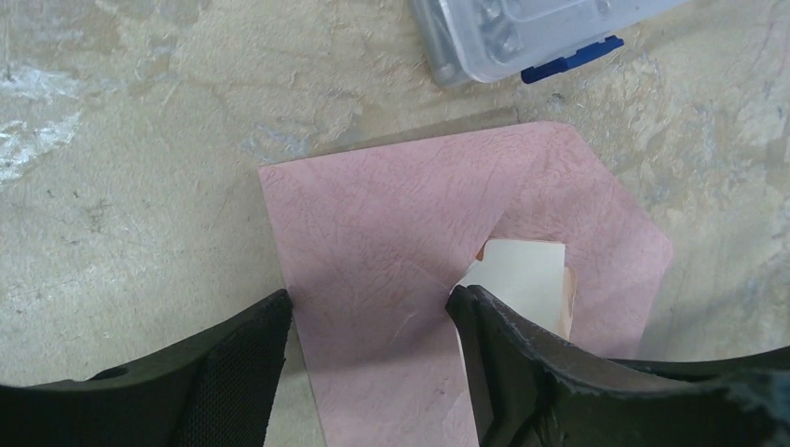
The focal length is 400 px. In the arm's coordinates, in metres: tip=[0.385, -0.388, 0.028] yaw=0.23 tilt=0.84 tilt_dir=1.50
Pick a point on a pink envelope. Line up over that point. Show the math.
Pink envelope: at (391, 223)
Going straight down, the gripper lands at: (371, 286)
Gap right in the image ~ 0.008 m
Gap up in the image ~ 0.025 m
Image right, in the arm's axes = (cos(yaw), sin(yaw)) = (cos(0.23), sin(0.23)) = (0.974, 0.228)
Image up, in the arm's axes = (-sin(yaw), cos(yaw)) = (-0.228, 0.974)
Move = gap right * image right + gap up * image up = 0.008 * (0.974, 0.228) + 0.025 * (-0.228, 0.974) = (0.002, 0.026) m
New position = tip + move = (0.385, -0.388) + (0.002, 0.026) = (0.387, -0.362) m
Distance to move = sqrt(0.002**2 + 0.026**2) = 0.026 m
Lined up before the move (within 0.02 m)? 0.026 >= 0.02, so no
